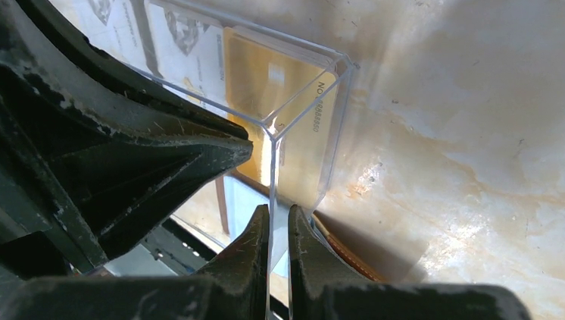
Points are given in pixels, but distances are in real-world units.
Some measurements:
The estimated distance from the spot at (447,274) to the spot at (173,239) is 343mm.
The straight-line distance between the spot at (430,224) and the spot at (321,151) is 67mm.
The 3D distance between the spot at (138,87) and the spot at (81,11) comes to 173mm.
